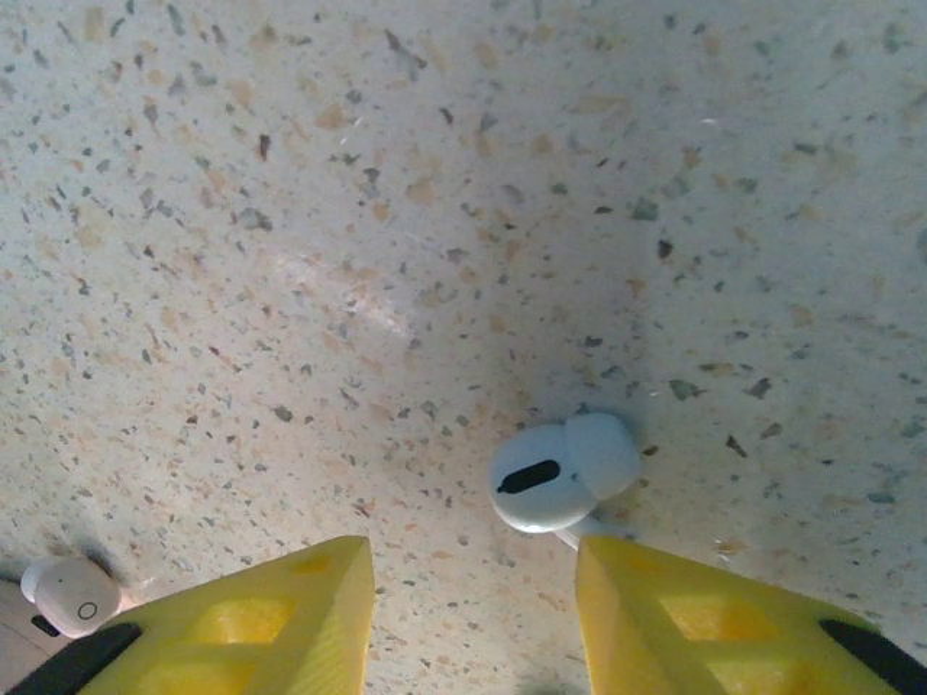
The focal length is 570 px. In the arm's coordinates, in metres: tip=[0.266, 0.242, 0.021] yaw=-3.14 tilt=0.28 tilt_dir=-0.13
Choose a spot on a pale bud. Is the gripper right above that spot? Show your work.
Pale bud: pixel (73, 590)
Going straight down, the gripper lands at: (491, 518)
Error right in the picture ≈ -0.108 m
Error up in the picture ≈ -0.043 m
Picture right, in the arm's axes = (cos(yaw), sin(yaw)) = (cos(-3.14), sin(-3.14)) = (-1.000, -0.002)
Picture up, in the arm's axes = (-sin(yaw), cos(yaw)) = (0.002, -1.000)
Move = error right × picture right + error up × picture up = -0.108 × (-1.000, -0.002) + (-0.043) × (0.002, -1.000) = (0.108, 0.043) m
New position = tip + move = (0.266, 0.242) + (0.108, 0.043) = (0.374, 0.285) m
Distance to move = √(0.108² + 0.043²) = 0.116 m
Lined up (within 0.02 m)? 0.116 ≥ 0.02, so no
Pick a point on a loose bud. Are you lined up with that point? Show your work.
Loose bud: pixel (558, 475)
Going straight down, the gripper lands at: (491, 518)
Error right in the picture ≈ 0.012 m
Error up in the picture ≈ 0.016 m
Picture right, in the arm's axes = (cos(yaw), sin(yaw)) = (cos(-3.14), sin(-3.14)) = (-1.000, -0.002)
Picture up, in the arm's axes = (-sin(yaw), cos(yaw)) = (0.002, -1.000)
Move = error right × picture right + error up × picture up = 0.012 × (-1.000, -0.002) + 0.016 × (0.002, -1.000) = (-0.012, -0.016) m
New position = tip + move = (0.266, 0.242) + (-0.012, -0.016) = (0.254, 0.226) m
Distance to move = √((-0.012)² + (-0.016)²) = 0.02000 m
Lined up (within 0.02 m)? 0.02000 ≥ 0.02, so no
